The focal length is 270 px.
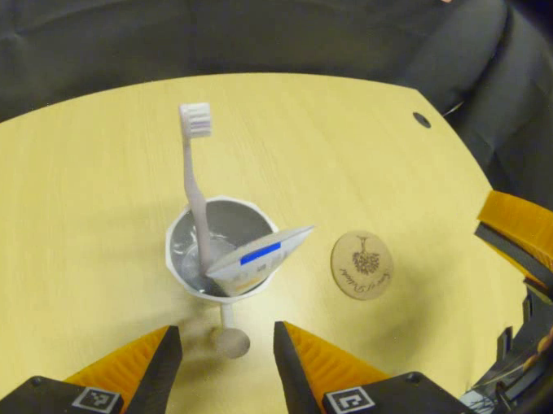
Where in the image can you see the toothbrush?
[199, 211]

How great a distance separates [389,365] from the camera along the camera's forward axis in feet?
0.855

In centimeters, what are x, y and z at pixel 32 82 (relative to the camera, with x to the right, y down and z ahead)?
(-37.4, -24.6, 23.1)

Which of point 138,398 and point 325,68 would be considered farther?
point 325,68

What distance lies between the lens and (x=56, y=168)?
252mm

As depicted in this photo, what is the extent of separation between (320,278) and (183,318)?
15.8 centimetres

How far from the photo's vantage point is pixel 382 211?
360 mm

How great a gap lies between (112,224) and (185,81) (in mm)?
315

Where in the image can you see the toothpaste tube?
(260, 258)

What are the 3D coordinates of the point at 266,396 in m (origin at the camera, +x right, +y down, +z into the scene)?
(0.003, 0.228, 0.209)

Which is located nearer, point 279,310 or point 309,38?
point 279,310

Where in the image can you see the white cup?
(223,250)

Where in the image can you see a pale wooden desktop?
(68, 246)

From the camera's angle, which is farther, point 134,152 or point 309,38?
point 309,38

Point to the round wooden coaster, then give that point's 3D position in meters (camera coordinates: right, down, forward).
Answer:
(362, 263), at (0.113, 0.080, 0.315)

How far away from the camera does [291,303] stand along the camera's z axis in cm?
26.4

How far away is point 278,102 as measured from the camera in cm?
41.7

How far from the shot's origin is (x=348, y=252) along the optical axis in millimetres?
313

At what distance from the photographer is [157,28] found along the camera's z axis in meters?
0.271

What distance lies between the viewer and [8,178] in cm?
22.3

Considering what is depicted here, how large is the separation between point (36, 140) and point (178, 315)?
0.368 metres

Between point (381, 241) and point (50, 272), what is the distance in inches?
16.38
